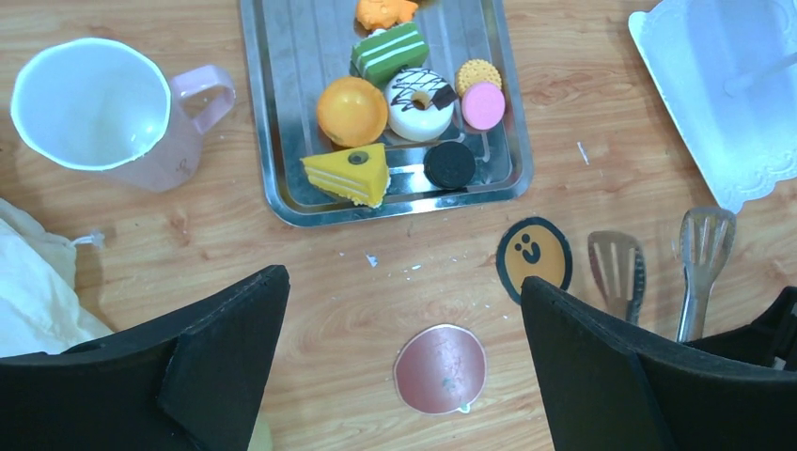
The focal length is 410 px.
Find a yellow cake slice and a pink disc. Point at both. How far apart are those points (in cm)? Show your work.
Yellow cake slice: pixel (350, 173), depth ≈ 33.4 cm
Pink disc: pixel (482, 99), depth ≈ 39.5 cm
Difference across the image ≈ 14.5 cm
Depth difference = 39.5 - 33.4 = 6.1 cm
Total distance = √(difference across the image² + depth difference²) = √(14.5² + 6.1²) = 15.7 cm
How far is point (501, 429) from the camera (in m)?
0.381
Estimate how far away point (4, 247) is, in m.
0.270
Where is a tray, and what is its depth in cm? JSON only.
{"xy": [303, 33], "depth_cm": 38.4}
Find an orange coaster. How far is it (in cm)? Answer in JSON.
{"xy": [532, 254], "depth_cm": 40.7}
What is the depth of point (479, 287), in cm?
39.3
